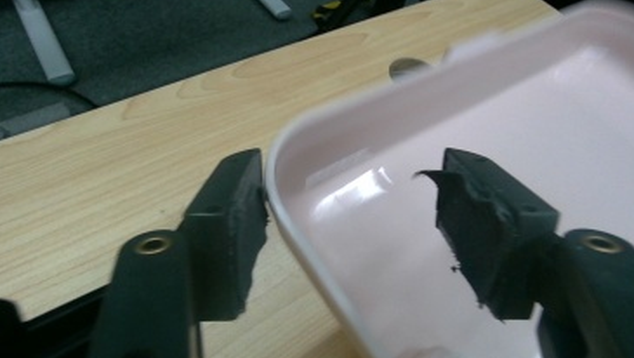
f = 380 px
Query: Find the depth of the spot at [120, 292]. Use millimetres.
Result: Around 60 millimetres.
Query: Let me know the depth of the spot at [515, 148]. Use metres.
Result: About 0.173 metres.
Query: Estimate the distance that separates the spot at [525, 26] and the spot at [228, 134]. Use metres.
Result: Estimated: 0.352 metres.
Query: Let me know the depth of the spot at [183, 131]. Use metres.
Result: The depth is 0.265 metres.
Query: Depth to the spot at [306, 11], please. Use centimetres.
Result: 149.0 centimetres or so.
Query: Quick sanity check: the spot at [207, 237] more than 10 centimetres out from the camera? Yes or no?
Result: no
